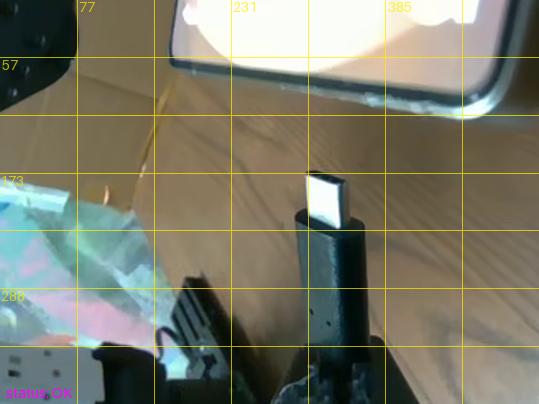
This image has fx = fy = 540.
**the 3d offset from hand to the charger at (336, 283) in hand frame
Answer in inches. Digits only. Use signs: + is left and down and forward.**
[-0.1, -0.9, 0.0]

